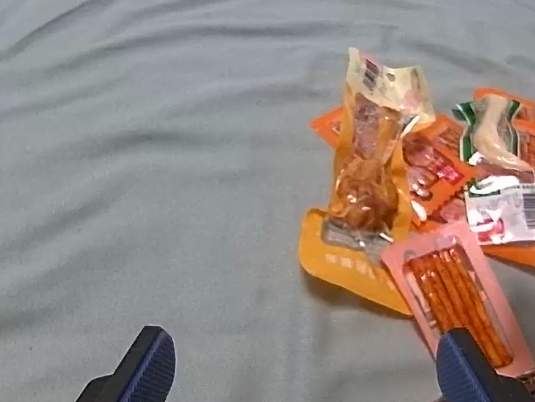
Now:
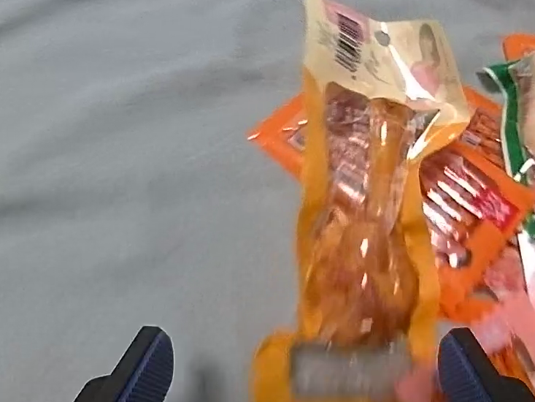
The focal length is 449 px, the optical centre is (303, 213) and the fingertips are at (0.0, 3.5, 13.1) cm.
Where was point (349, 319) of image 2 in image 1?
[357, 206]
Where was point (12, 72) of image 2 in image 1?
[157, 67]
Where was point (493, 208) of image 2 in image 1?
[448, 173]
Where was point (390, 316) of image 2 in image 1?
[380, 205]
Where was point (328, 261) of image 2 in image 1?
[349, 177]
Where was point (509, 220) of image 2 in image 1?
[458, 180]
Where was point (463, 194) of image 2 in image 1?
[430, 164]
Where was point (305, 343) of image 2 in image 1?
[331, 219]
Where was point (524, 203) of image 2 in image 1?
[468, 173]
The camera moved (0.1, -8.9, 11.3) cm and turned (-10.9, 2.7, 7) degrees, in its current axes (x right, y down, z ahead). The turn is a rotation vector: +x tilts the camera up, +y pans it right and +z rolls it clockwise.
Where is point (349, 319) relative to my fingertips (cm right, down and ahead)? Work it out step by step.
In image 1: (357, 206)
Lens distortion: small
With the camera's turn undone = (357, 206) rotated by (10.9, -2.7, -7) degrees = (330, 114)
Disparity in y = 114 - 319 = -205 px
Pixels from centre = 114 - 213 = -99 px
Depth = (focal length × move down - pixels from centre × move ahead) / disparity = (449 × (-8.9) - (-99) × 11.3) / (-205) = (-3996.1 - (-1118.7)) / (-205) = -2877.4 / (-205) = 14.0 cm
Right of the camera = (x - centre x) × depth / focal length = (349 - 303) × 14.0 / 449 = 1.4 cm
Down from the camera = (y - centre y) × depth / focal length = (319 - 213) × 14.0 / 449 = 3.3 cm
From the fingertips = (right, down, depth) - fingertips = (1.4, 3.3, 14.0) - (0.0, 3.5, 13.1) = (1.4, -0.2, 0.9) cm
Between the fingers? maybe
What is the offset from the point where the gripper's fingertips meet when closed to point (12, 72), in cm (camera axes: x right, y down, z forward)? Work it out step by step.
In image 1: (157, 67)
Lens distortion: too large to triangulate
Estimated depth ≈ 18.6 cm
Right of the camera ≈ -14.9 cm
Down from the camera ≈ -7.2 cm
From the fingertips = (right, down, depth) - fingertips = (-14.9, -7.2, 18.6) - (0.0, 3.5, 13.1) = (-14.9, -10.7, 5.5) cm
Between the fingers? no
